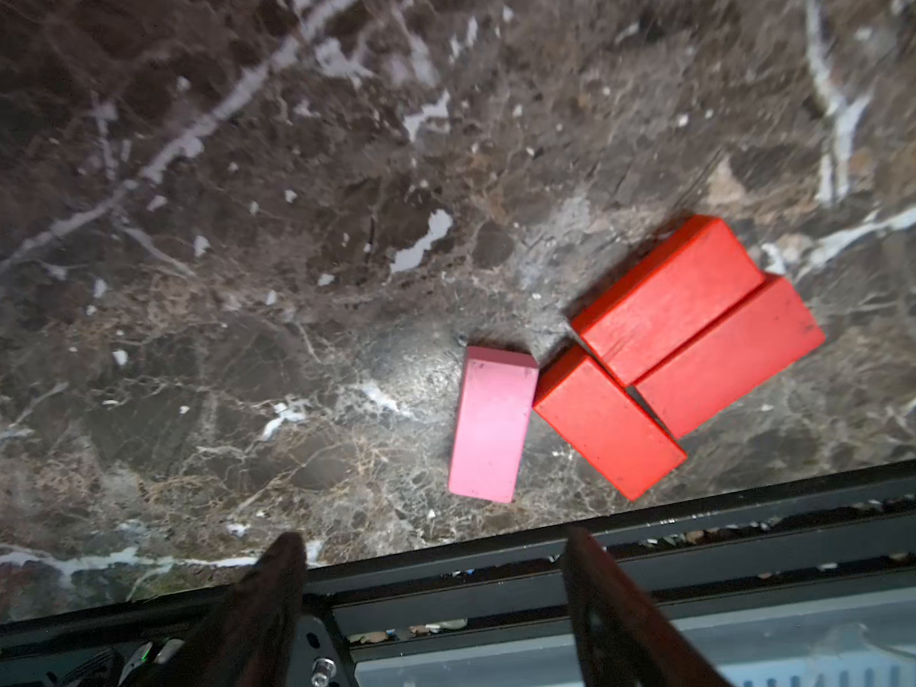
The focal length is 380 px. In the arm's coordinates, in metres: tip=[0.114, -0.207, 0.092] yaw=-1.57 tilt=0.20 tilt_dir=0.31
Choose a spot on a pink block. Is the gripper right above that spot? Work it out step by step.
Pink block: at (493, 425)
Going straight down, the gripper lands at: (442, 399)
Error right in the picture ~ 0.022 m
Error up in the picture ~ -0.003 m
Picture right, in the arm's axes = (cos(yaw), sin(yaw)) = (cos(-1.57), sin(-1.57)) = (0.001, -1.000)
Picture up, in the arm's axes = (-sin(yaw), cos(yaw)) = (1.000, 0.001)
Move = error right * picture right + error up * picture up = 0.022 * (0.001, -1.000) + (-0.003) * (1.000, 0.001) = (-0.003, -0.022) m
New position = tip + move = (0.114, -0.207) + (-0.003, -0.022) = (0.111, -0.229) m
Distance to move = sqrt((-0.003)**2 + (-0.022)**2) = 0.022 m
Lined up (within 0.02 m)? 0.022 >= 0.02, so no
